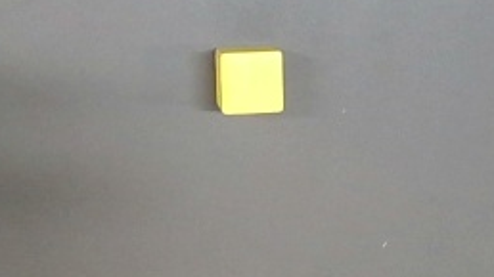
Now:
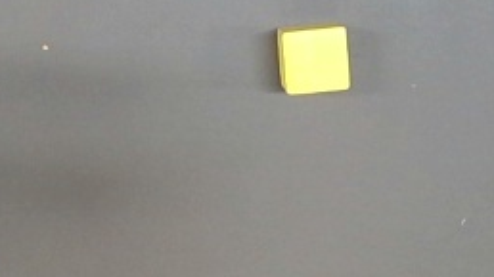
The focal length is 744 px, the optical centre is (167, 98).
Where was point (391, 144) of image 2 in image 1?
[320, 166]
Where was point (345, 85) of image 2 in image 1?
[278, 107]
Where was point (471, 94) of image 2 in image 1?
[398, 122]
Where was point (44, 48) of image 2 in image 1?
out of view
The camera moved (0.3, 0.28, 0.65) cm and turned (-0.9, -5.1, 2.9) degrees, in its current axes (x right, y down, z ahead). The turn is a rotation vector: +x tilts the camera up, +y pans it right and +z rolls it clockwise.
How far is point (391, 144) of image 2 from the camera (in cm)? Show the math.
In image 1: (320, 166)
Lens distortion: small
Corrected for the turn = (320, 166) rotated by (0.9, 5.1, -2.9) degrees = (393, 146)
Disparity in x = 393 - 391 = 2 px, too small to triangulate
Depth by eye ≈ 62.7 cm
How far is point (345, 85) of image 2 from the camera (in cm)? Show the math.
In image 1: (278, 107)
Lens distortion: small
Corrected for the turn = (278, 107) rotated by (0.9, 5.1, -2.9) degrees = (347, 88)
Disparity in y = 88 - 85 = 3 px, too small to triangulate
Depth by eye ≈ 57.1 cm
